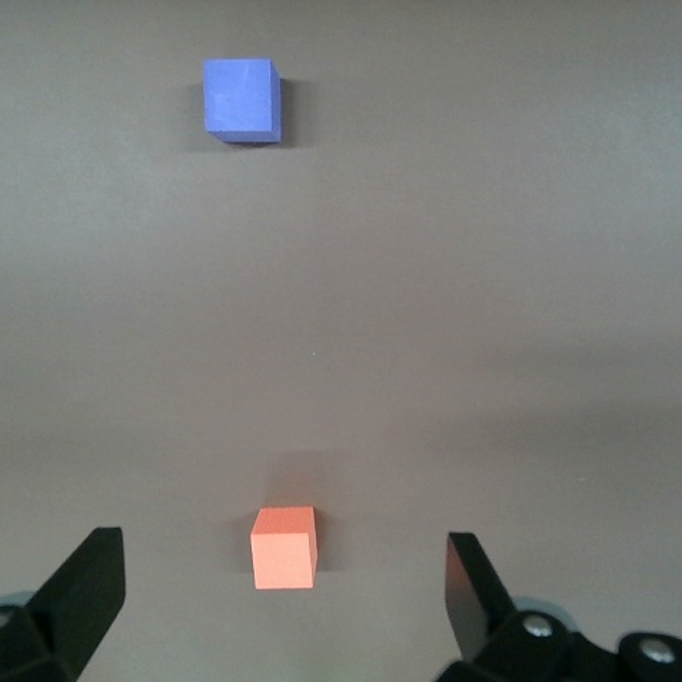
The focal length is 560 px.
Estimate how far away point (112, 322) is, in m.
0.590
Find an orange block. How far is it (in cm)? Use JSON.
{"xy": [283, 545], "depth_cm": 57.1}
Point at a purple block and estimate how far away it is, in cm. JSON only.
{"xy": [243, 99], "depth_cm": 49.0}
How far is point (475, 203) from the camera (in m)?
0.547
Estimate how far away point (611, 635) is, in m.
0.636
